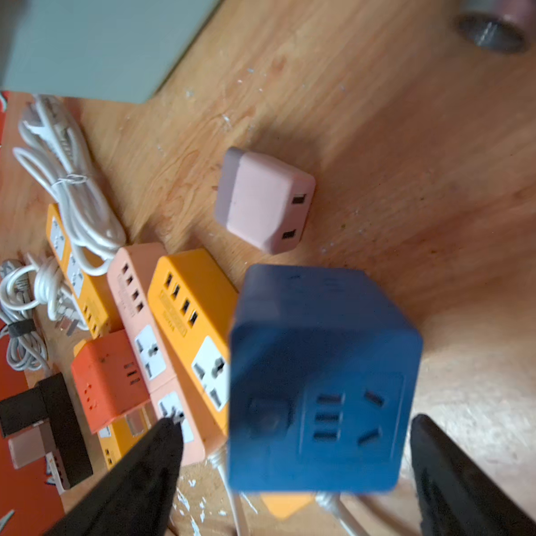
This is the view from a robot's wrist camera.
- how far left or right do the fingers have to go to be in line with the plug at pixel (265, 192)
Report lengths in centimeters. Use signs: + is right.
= -1.5
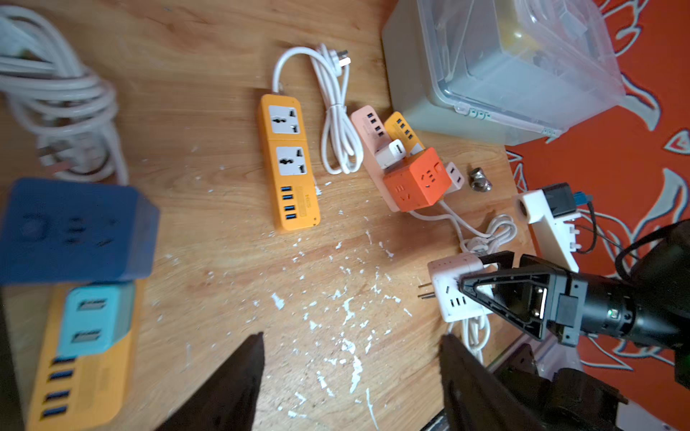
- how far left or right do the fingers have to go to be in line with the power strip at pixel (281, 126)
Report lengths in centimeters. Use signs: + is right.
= -8.1
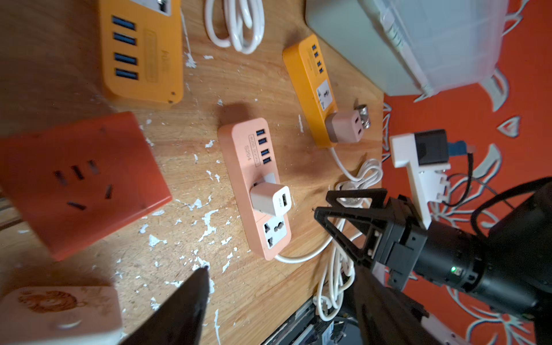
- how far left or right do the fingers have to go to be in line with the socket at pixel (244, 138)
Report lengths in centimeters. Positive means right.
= -3.6
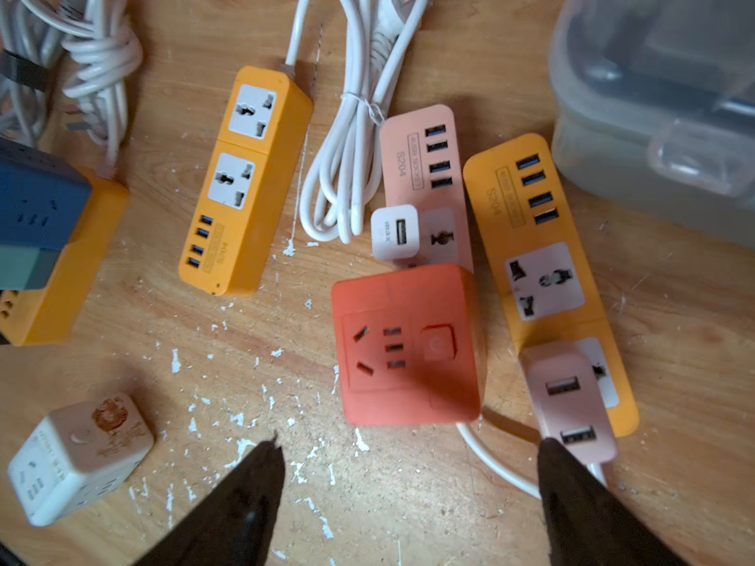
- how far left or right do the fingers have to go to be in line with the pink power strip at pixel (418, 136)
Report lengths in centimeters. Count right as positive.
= +0.5
